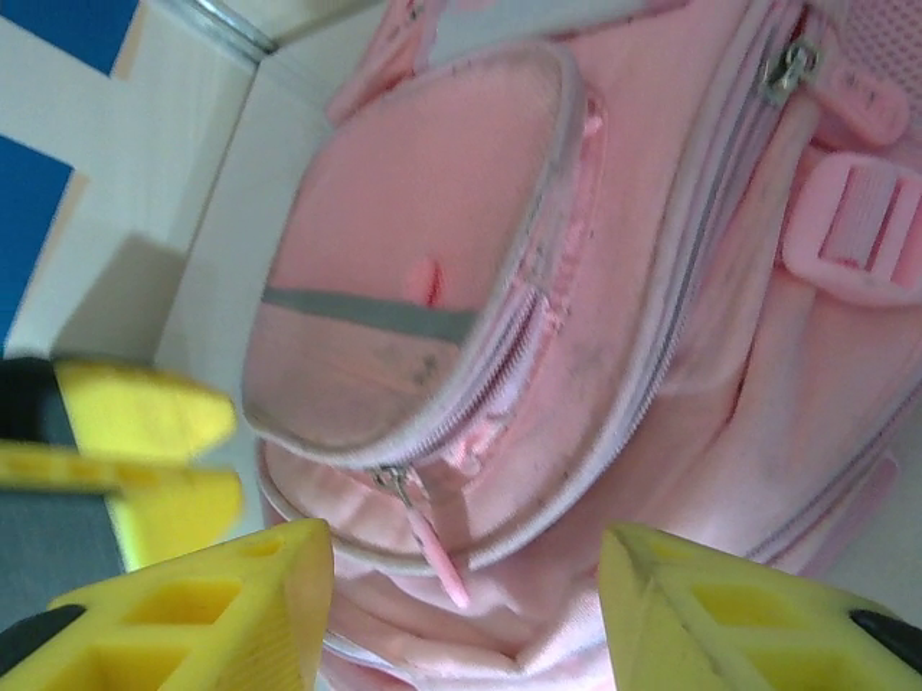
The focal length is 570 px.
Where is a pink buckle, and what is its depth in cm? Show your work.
Position in the image: (853, 236)
Opposite edges: (852, 154), (852, 301)
Size in the image = 301 − 154 = 147 px
True size ≈ 3.6 cm
Depth = focal length × true size / size in the image = 570 × 3.6 / 147 = 14.0 cm
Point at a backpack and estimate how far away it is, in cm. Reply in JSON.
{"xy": [594, 281], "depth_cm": 14.8}
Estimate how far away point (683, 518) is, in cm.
13.8
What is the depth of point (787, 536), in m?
0.147
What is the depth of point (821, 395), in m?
0.139
